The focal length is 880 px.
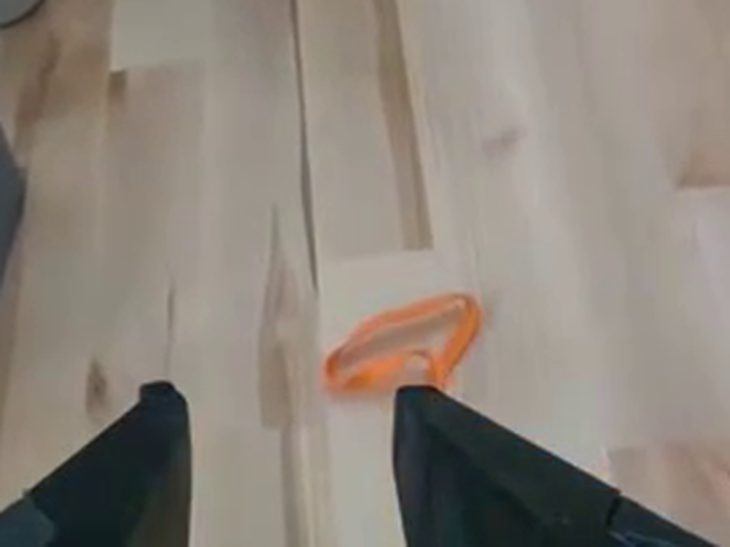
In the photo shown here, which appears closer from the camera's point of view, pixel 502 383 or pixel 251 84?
pixel 502 383

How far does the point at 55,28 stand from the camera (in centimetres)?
40.3

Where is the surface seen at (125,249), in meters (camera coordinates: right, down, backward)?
(-0.096, -0.010, -0.340)

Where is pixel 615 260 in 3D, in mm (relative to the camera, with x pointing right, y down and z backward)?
(86, -5, -324)

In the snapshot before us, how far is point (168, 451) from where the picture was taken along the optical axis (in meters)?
0.084

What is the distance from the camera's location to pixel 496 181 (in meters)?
0.343

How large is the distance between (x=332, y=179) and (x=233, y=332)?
0.075 meters

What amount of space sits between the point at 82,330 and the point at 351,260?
10.6 centimetres

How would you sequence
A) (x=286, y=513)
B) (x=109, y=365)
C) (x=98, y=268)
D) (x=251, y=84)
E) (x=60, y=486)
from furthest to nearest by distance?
1. (x=251, y=84)
2. (x=98, y=268)
3. (x=109, y=365)
4. (x=286, y=513)
5. (x=60, y=486)

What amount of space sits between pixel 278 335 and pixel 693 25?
0.682ft

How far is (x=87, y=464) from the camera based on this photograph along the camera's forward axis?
0.257ft

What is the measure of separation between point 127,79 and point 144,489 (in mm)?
338

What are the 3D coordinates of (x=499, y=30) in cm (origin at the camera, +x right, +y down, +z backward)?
(5.4, -10.1, -37.9)

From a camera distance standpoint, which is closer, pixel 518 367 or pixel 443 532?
pixel 443 532

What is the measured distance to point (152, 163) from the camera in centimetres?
35.9

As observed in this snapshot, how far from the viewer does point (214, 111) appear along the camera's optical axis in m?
0.370

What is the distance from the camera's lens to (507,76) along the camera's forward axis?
1.203 ft

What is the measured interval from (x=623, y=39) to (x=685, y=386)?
14.8 cm

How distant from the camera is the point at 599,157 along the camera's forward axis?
34.5 cm

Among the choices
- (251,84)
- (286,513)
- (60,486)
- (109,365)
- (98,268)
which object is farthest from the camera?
(251,84)

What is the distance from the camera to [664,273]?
1.051ft

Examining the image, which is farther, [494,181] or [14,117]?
[14,117]

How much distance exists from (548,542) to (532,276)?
257 millimetres
